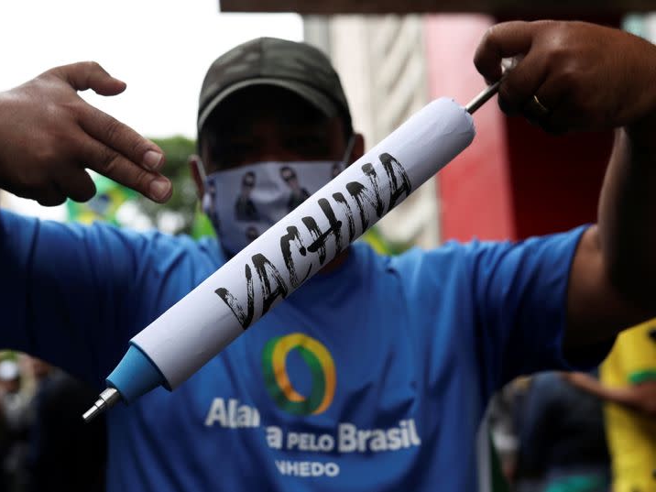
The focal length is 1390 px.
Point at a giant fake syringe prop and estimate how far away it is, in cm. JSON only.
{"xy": [289, 251], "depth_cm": 125.6}
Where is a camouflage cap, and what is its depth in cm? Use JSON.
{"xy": [277, 72], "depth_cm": 165.3}
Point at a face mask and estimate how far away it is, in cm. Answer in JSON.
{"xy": [261, 196], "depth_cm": 162.0}
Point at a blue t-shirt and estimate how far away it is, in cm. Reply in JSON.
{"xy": [300, 363], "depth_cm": 158.8}
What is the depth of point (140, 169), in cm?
129.4
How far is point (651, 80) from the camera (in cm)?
134.8
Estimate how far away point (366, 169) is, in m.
1.284
